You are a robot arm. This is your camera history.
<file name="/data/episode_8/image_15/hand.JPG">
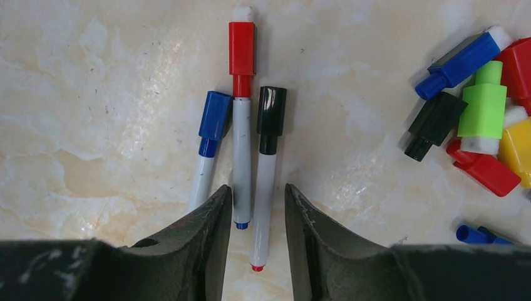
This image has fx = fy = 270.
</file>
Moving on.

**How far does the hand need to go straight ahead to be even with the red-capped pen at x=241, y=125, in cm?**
1.8 centimetres

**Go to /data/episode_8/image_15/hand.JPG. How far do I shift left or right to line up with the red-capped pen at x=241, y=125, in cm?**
Left: 0.8 centimetres

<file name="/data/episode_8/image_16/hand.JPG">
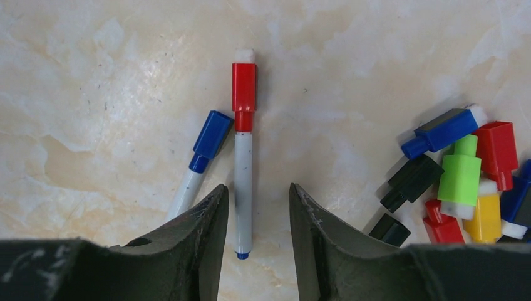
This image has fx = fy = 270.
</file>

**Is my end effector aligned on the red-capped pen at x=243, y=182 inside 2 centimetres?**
Yep

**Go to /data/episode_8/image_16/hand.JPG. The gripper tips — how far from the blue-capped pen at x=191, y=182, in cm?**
3.7 centimetres

